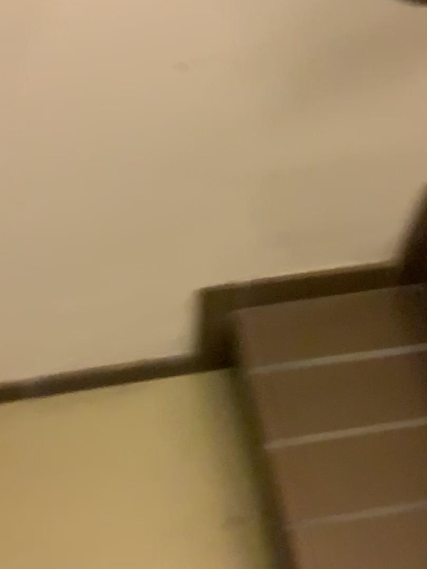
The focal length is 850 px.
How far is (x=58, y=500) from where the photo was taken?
124 cm

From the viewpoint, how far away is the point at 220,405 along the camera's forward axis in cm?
133

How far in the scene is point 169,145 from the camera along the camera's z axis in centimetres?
90

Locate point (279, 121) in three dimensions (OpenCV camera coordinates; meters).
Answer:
(0.07, -0.17, 0.91)

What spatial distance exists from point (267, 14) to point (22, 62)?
0.75ft

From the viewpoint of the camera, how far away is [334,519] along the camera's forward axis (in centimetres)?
106

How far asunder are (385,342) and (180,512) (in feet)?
1.26

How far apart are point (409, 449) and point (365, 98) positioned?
0.47 m

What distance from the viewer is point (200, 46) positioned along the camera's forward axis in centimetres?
79

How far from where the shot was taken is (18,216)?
953mm

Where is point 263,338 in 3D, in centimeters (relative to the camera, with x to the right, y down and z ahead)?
(7, 8, 120)

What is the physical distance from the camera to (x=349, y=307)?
122cm

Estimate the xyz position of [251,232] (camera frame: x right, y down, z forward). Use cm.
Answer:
(5, -7, 107)

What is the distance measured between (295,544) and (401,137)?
509mm

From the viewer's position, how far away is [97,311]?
1159 millimetres

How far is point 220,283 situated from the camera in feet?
3.81
